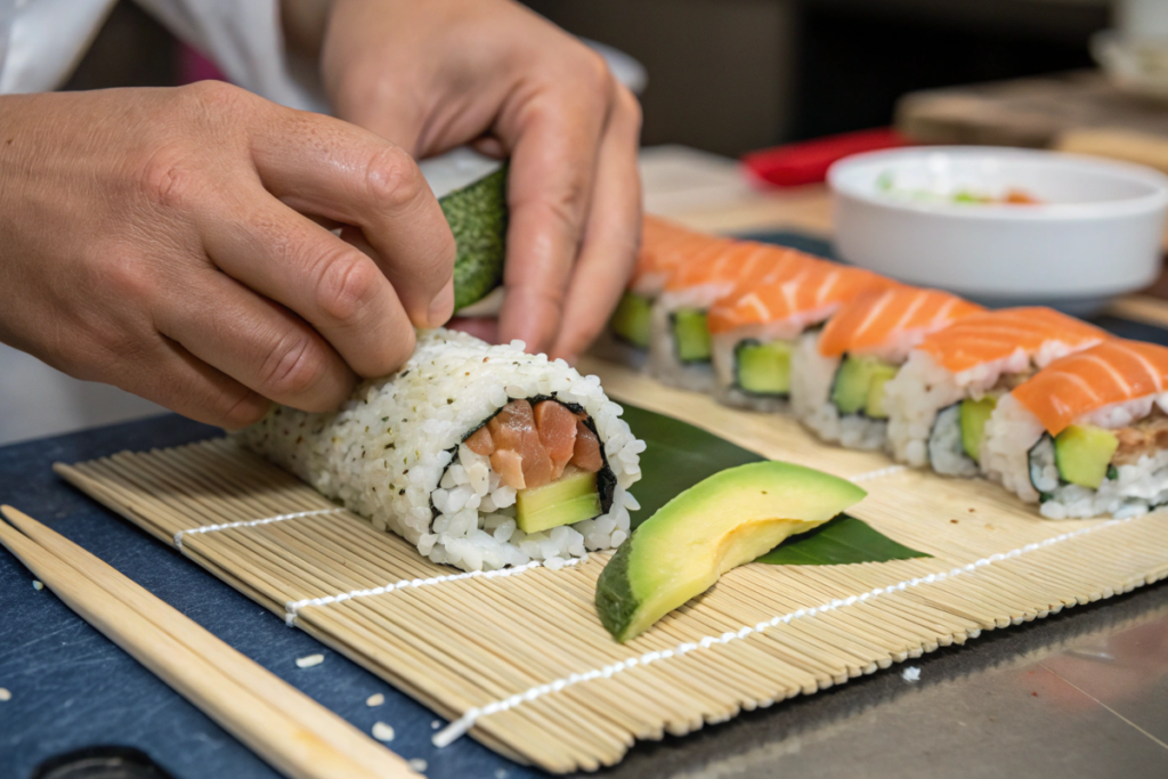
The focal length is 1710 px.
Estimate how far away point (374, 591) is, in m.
0.39
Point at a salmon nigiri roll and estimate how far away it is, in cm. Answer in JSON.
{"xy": [971, 382], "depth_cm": 46.4}
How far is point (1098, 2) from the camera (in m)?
1.05
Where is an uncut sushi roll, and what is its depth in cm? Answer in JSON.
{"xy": [471, 455], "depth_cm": 40.6}
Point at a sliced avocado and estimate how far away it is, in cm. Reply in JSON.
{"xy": [713, 538], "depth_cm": 40.0}
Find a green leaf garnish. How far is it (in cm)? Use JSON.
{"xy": [838, 544], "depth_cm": 42.4}
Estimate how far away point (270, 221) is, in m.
0.39
